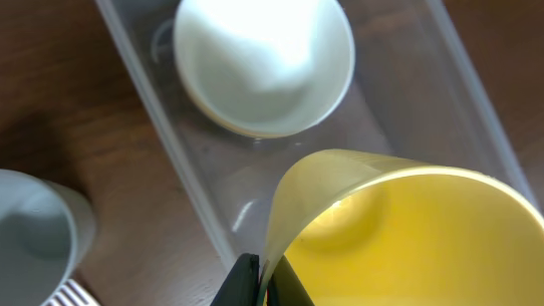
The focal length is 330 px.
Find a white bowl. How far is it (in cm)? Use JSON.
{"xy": [265, 50], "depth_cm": 25.9}
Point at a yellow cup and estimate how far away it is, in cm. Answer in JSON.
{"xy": [419, 246], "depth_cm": 13.5}
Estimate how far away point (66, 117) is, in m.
0.243
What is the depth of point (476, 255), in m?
0.113
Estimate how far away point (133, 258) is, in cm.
24.4
